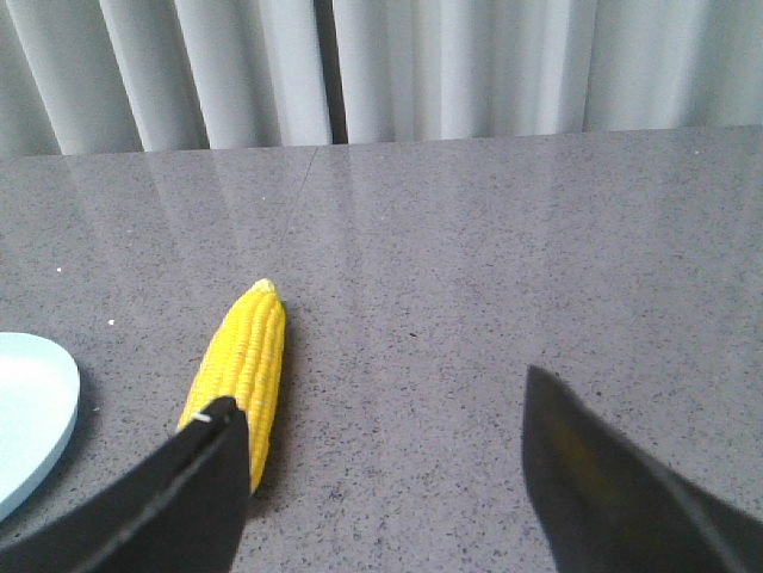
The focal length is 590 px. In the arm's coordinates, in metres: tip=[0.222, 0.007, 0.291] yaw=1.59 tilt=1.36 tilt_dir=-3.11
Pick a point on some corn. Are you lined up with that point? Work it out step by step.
Corn: pixel (240, 367)
Where the gripper would land, going straight down: below the image
Gap right in the image ≈ -0.097 m
Gap up in the image ≈ 0.173 m
Image right, in the arm's axes = (cos(yaw), sin(yaw)) = (cos(1.59), sin(1.59)) = (-0.019, 1.000)
Image up, in the arm's axes = (-sin(yaw), cos(yaw)) = (-1.000, -0.019)
Move = gap right · image right + gap up · image up = -0.097 · (-0.019, 1.000) + 0.173 · (-1.000, -0.019) = (-0.171, -0.100) m
Target = tip + move = (0.222, 0.007) + (-0.171, -0.100) = (0.051, -0.093) m
Distance to move = √((-0.171)² + (-0.100)²) = 0.198 m
Lined up (within 0.02 m)? 0.198 ≥ 0.02, so no
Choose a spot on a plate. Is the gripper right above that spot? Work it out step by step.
Plate: pixel (38, 370)
Where the gripper would land, going straight down: below the image
Gap right in the image ≈ -0.252 m
Gap up in the image ≈ 0.221 m
Image right, in the arm's axes = (cos(yaw), sin(yaw)) = (cos(1.59), sin(1.59)) = (-0.019, 1.000)
Image up, in the arm's axes = (-sin(yaw), cos(yaw)) = (-1.000, -0.019)
Move = gap right · image right + gap up · image up = -0.252 · (-0.019, 1.000) + 0.221 · (-1.000, -0.019) = (-0.216, -0.256) m
Target = tip + move = (0.222, 0.007) + (-0.216, -0.256) = (0.006, -0.249) m
Distance to move = √((-0.216)² + (-0.256)²) = 0.335 m
Lined up (within 0.02 m)? 0.335 ≥ 0.02, so no
